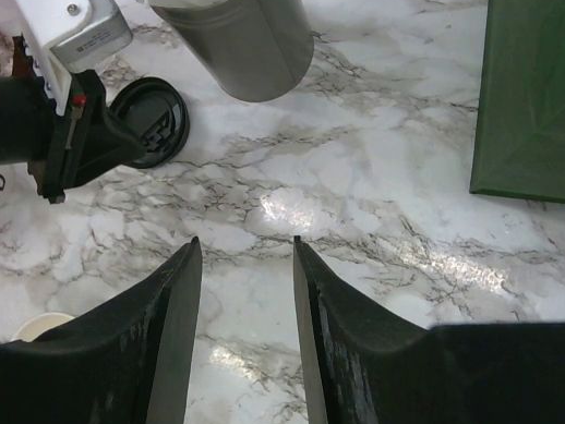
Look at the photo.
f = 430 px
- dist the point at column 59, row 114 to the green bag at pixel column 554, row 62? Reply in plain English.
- The estimated distance from the green bag at pixel column 554, row 62 to the point at column 59, row 114 is 261 millimeters.
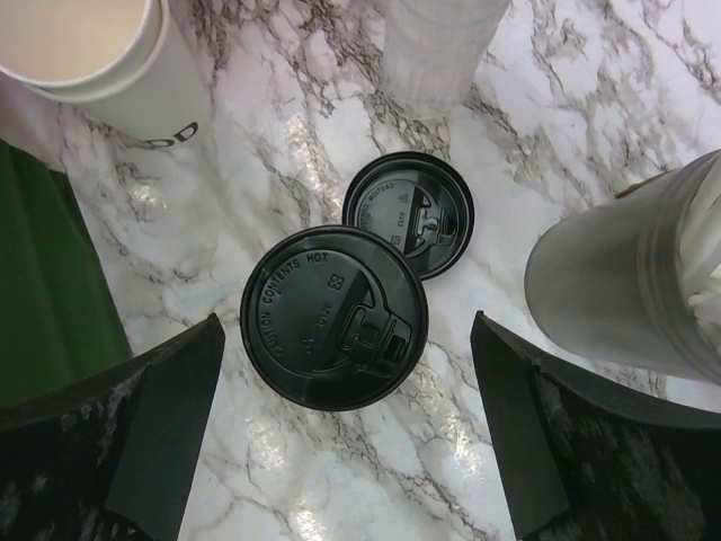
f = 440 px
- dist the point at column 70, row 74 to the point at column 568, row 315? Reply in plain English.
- The estimated distance from the point at column 568, row 315 to the point at column 70, row 74 is 298 millimeters.
